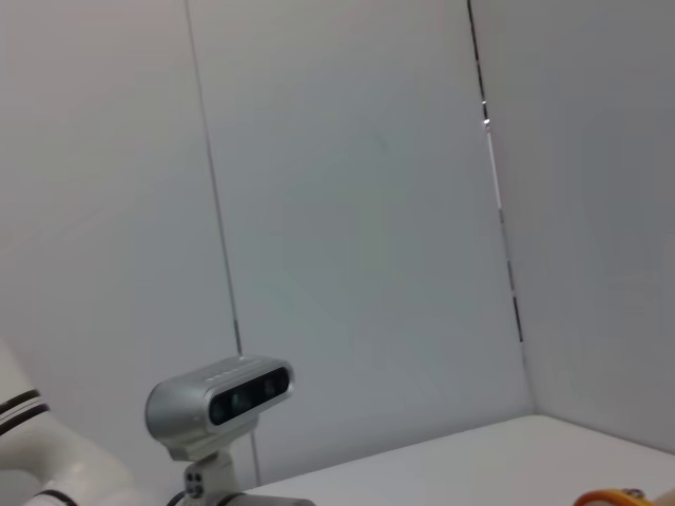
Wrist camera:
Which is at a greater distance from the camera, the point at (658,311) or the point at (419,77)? the point at (419,77)
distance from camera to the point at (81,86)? 81.4 cm
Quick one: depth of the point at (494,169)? 95.2 cm
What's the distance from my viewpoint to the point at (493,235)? 95.8 cm
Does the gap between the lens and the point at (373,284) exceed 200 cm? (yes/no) no
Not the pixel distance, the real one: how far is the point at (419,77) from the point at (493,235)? 25.7 cm
